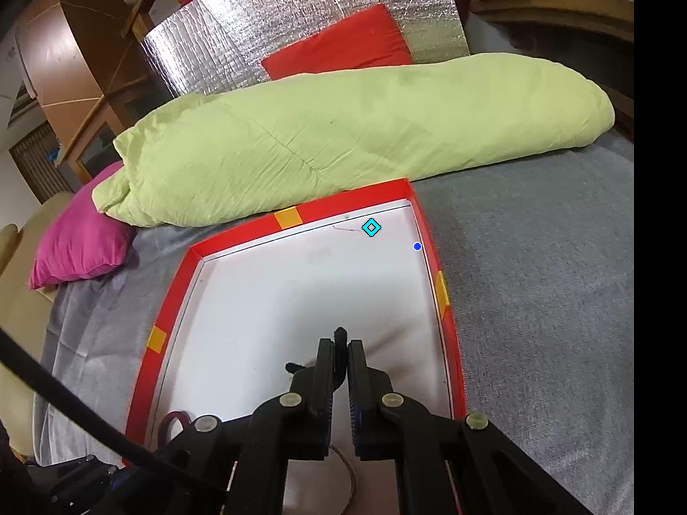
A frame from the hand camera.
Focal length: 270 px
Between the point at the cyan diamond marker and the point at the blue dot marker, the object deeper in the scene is the point at the cyan diamond marker.
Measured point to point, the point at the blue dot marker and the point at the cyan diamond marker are 2.0 inches apart.
